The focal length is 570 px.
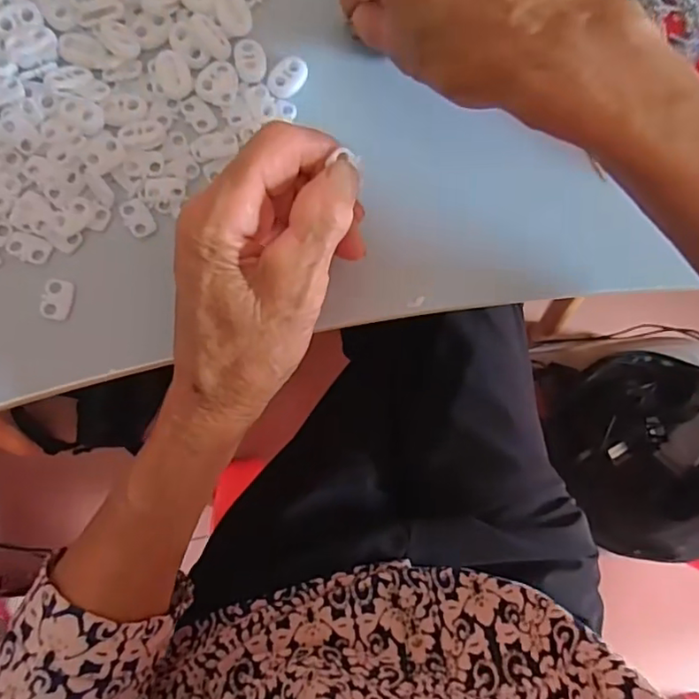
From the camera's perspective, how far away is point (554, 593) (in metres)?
0.393

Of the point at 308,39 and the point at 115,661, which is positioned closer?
the point at 115,661

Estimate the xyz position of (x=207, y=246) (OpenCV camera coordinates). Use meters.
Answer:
(-0.051, -0.037, 0.206)

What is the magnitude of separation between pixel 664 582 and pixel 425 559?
0.918m

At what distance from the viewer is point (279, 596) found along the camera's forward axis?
35.8cm

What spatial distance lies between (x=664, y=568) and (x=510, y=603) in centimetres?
92.9

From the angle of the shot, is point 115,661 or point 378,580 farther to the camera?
point 378,580

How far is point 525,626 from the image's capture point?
314 millimetres

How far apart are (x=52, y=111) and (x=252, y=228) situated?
127 millimetres

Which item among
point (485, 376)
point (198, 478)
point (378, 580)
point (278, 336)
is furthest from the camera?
point (485, 376)

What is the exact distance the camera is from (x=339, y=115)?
0.930ft

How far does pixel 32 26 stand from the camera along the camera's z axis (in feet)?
0.855

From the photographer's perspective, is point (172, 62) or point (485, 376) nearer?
point (172, 62)

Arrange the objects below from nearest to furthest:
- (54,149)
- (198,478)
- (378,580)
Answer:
(198,478)
(54,149)
(378,580)

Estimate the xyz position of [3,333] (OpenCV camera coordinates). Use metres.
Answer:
(-0.157, -0.007, 0.260)

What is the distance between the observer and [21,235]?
0.258 m

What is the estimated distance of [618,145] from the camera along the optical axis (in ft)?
0.640

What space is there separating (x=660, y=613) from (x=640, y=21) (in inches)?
45.80

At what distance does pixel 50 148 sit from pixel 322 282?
14.9 centimetres

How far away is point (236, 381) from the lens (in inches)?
8.58

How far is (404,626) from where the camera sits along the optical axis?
1.110ft

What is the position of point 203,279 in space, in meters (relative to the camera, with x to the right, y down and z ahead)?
(-0.053, -0.026, 0.208)

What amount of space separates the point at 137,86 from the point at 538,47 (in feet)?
0.597
